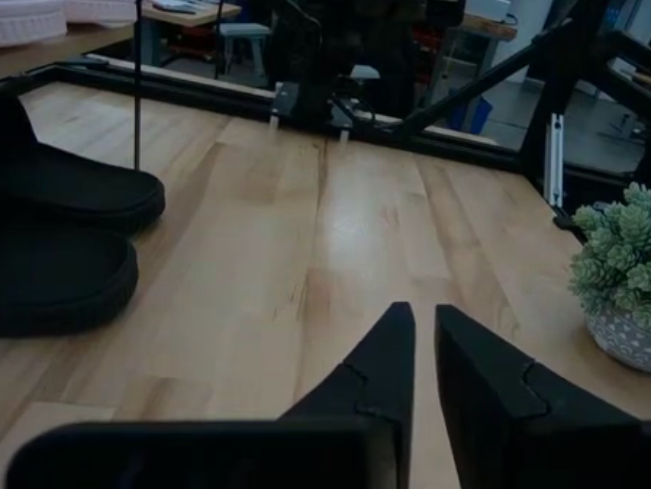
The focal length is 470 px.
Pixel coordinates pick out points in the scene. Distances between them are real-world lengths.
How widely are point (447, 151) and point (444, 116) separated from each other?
0.195 ft

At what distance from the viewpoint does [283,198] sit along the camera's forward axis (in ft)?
1.74

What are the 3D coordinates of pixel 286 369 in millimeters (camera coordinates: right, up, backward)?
(-24, -79, -303)

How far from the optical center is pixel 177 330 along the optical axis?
320mm

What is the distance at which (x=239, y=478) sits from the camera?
0.04 m

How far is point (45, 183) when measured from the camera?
409 millimetres

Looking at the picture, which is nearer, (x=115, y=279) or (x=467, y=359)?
(x=467, y=359)

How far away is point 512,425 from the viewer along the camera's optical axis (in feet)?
0.19

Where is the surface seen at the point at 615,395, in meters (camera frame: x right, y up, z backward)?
(0.223, -0.117, -0.336)

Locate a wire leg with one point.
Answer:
[138,70]

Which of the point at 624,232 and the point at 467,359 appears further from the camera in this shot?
the point at 624,232

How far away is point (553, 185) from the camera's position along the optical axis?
2.329 feet

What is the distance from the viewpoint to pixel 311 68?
27.17 inches

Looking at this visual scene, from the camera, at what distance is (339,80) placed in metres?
0.72

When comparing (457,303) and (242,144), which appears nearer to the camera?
(457,303)

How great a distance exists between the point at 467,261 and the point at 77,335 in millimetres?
349

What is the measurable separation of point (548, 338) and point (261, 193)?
0.33 metres

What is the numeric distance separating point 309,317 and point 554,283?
0.28m
